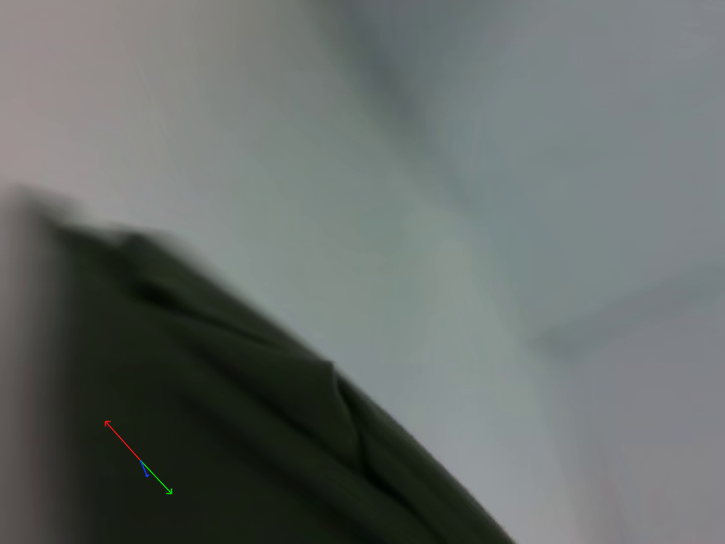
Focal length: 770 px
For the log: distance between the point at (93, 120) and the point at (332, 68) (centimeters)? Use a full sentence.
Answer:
A straight line from the point at (93, 120) to the point at (332, 68) would be 39.7cm long.
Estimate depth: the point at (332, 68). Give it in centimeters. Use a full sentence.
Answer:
The distance between the lens and the point at (332, 68) is 72.3cm.
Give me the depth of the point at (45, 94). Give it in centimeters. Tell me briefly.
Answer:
The point at (45, 94) is at a depth of 33.6cm.
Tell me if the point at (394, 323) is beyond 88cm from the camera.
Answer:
no
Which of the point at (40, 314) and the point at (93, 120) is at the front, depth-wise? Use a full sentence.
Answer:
When the point at (40, 314) and the point at (93, 120) are compared by distance to the camera, the closer is the point at (40, 314).
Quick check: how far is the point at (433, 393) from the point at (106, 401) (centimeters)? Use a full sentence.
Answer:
The segment joining the point at (433, 393) and the point at (106, 401) has a length of 32.0cm.
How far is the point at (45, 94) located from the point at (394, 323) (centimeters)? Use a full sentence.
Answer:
The point at (394, 323) lies at a distance from the point at (45, 94) of about 29.8cm.
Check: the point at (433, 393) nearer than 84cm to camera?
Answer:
yes
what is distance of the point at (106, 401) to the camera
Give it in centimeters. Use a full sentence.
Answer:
From where the picture was taken, the point at (106, 401) is about 28.0cm away.
